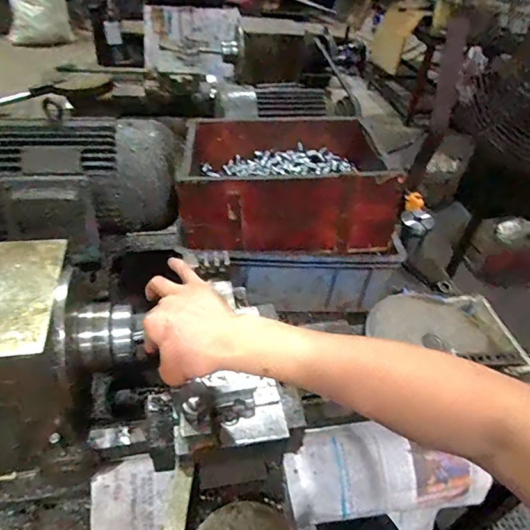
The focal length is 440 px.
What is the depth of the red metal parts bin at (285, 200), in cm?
79.9
